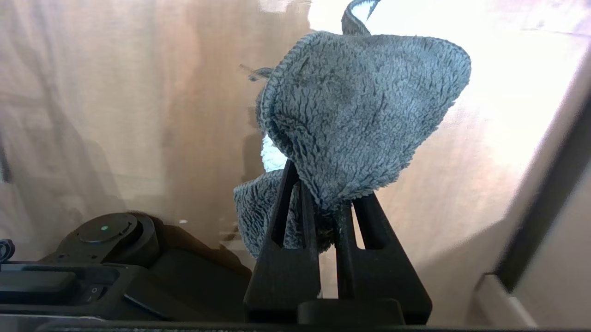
[request] Is pixel [94, 118] more than 30in from where the picture was taken?
[reply] nope
[request] Tell me if pixel [270, 15] is beyond 9in from the camera.
[reply] yep
[request] Tell me: pixel [243, 19] or pixel [30, 139], which is nearer the camera?
[reply] pixel [243, 19]
